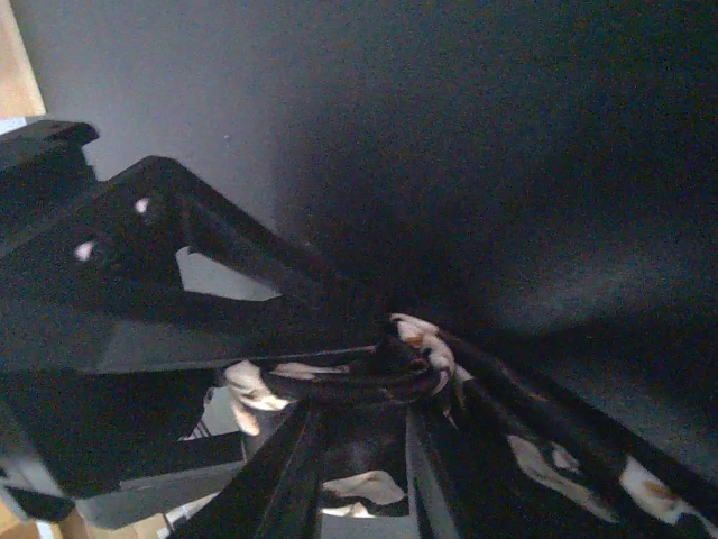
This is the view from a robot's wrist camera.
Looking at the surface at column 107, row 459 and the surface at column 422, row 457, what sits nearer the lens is the surface at column 422, row 457.
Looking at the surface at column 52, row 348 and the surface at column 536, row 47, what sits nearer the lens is the surface at column 536, row 47.
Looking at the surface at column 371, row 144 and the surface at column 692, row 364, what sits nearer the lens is the surface at column 692, row 364.
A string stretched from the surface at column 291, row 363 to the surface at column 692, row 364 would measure 7.0 centimetres.
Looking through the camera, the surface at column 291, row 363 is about 9.5 centimetres away.
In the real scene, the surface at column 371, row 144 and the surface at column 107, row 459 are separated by 10.5 centimetres, point to point.
